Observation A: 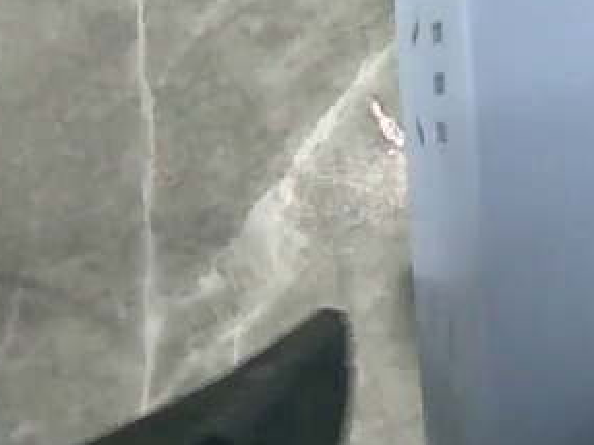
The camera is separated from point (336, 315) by 146 mm.
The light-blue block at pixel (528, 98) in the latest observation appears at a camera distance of 103 mm.
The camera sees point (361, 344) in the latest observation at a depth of 170 mm.
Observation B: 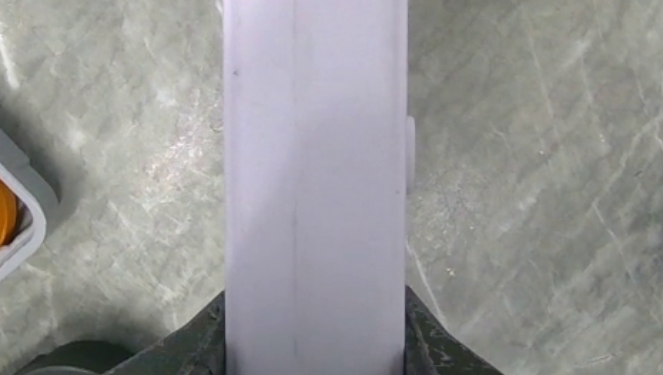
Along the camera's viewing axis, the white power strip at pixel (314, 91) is 98 mm out.
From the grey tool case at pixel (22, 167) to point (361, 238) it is 160 mm.
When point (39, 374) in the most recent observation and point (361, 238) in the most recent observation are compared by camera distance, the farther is point (39, 374) in the most recent observation.
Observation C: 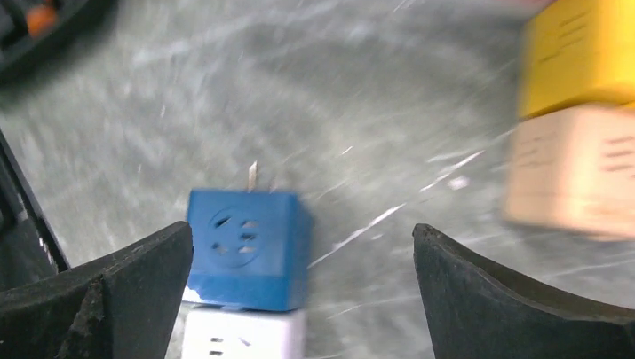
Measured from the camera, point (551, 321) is 62 mm away.
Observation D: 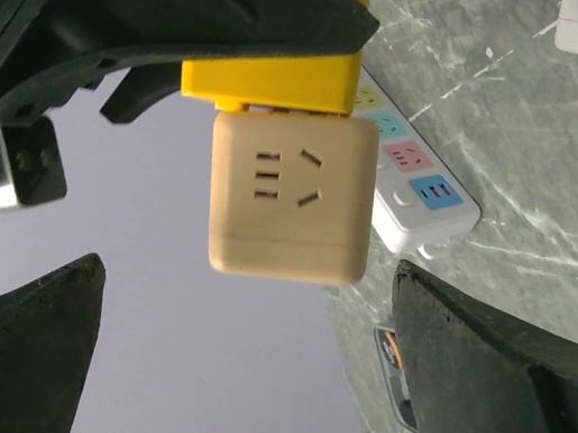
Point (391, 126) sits 438 mm from the camera.
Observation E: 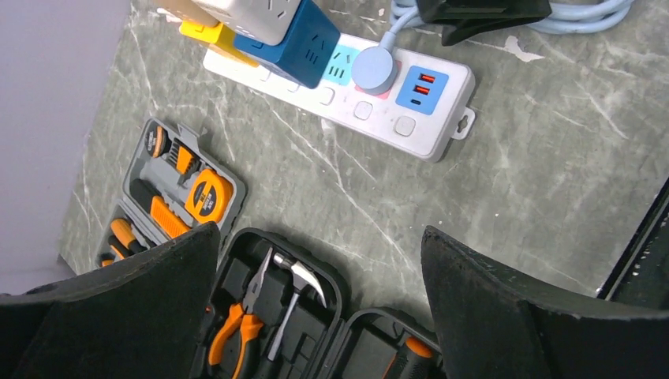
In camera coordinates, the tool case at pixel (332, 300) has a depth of 311 mm.
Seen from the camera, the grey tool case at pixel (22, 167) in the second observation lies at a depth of 215 mm.
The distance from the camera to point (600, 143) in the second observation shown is 228 mm.
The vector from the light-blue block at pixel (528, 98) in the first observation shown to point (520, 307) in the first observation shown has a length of 25 mm.
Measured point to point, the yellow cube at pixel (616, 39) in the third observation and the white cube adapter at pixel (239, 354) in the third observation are 225 mm apart.
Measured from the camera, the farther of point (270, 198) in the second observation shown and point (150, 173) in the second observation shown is point (150, 173) in the second observation shown.
